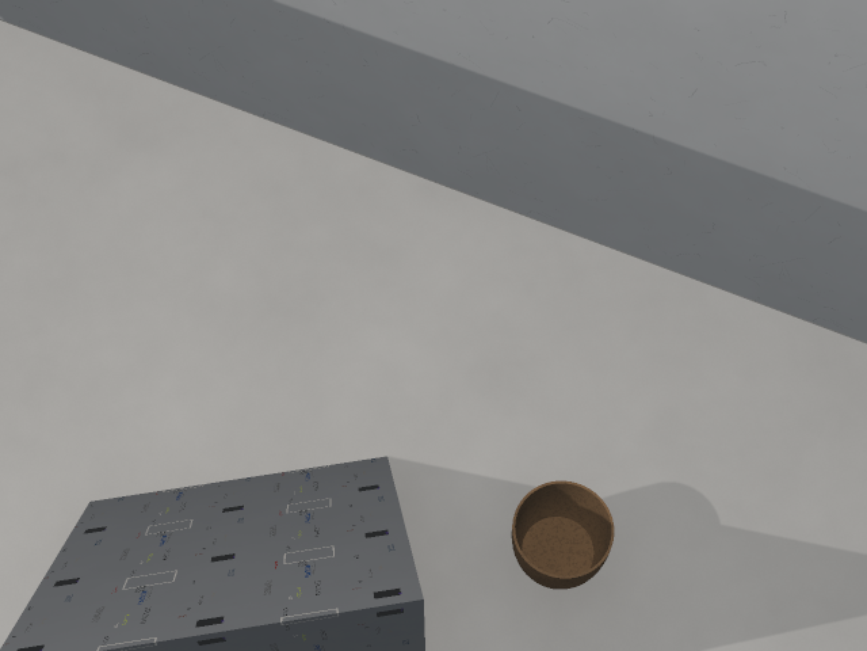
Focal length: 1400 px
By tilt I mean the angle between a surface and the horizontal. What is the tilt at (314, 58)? approximately 90 deg
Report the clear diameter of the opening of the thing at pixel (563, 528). approximately 4.3 cm
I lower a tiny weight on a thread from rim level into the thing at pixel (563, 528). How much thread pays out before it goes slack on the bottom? approximately 3.2 cm
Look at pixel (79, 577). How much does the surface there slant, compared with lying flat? approximately 55 deg
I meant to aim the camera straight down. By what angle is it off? approximately 27 deg
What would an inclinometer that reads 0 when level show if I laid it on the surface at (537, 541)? approximately 0 deg
